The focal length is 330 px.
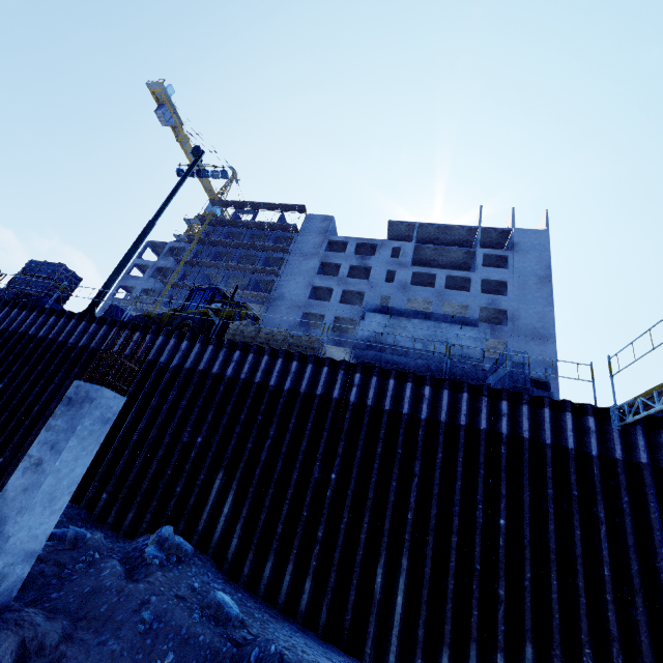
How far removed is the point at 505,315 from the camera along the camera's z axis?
38469mm

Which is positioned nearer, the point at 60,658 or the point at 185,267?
the point at 60,658

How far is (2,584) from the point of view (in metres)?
4.57

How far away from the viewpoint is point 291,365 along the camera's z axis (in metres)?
10.3

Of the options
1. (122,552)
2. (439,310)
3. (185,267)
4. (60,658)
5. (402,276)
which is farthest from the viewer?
(185,267)

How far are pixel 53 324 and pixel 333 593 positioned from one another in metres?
13.4

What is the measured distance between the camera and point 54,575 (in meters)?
5.93

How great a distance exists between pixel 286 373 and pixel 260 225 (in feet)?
138

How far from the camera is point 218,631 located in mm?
5348

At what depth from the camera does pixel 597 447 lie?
802 centimetres

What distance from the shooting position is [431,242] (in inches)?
1877

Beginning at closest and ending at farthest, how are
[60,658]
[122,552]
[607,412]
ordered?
[60,658], [122,552], [607,412]

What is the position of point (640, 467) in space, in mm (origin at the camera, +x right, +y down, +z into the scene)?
(7175, 3161, 7691)

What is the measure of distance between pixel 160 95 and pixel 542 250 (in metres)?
63.5

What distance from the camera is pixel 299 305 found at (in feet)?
135

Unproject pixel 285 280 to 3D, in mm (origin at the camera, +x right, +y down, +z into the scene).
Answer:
(-6036, -6714, 43406)

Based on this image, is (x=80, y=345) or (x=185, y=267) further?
(x=185, y=267)

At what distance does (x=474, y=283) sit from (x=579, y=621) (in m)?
36.4

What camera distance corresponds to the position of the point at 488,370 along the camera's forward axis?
11.4 meters

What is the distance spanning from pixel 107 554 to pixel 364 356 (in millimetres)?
7963

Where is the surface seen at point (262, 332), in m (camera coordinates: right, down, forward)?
(-2.53, 0.02, 12.20)

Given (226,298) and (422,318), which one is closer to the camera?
(422,318)

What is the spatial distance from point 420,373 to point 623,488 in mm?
5262
